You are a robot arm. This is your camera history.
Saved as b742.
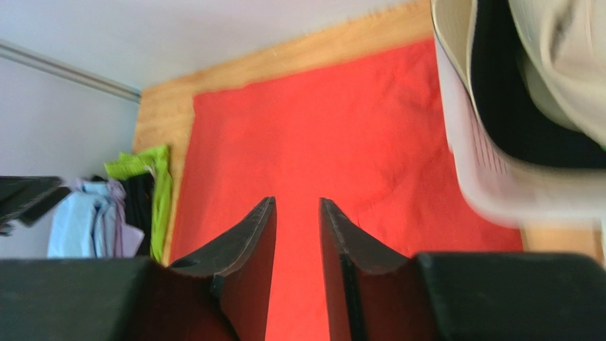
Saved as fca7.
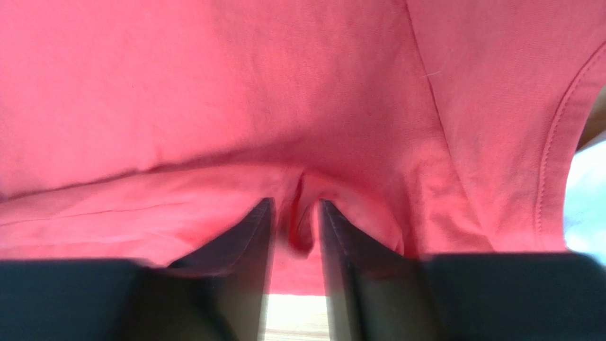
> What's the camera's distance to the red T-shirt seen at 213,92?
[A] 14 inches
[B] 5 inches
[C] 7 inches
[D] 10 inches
C
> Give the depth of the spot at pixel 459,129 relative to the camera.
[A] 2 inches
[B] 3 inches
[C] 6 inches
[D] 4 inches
C
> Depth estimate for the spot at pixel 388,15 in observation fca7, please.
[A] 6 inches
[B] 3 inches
A
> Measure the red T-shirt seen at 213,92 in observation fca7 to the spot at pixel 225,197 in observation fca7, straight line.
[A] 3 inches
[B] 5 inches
A
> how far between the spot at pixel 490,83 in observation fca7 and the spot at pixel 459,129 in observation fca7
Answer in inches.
1 inch
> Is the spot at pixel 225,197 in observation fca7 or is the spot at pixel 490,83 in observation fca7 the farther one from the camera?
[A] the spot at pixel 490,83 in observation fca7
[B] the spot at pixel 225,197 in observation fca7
B
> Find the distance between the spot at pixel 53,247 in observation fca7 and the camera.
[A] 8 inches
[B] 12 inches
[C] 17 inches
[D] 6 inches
B
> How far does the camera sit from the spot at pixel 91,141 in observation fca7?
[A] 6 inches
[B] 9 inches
B
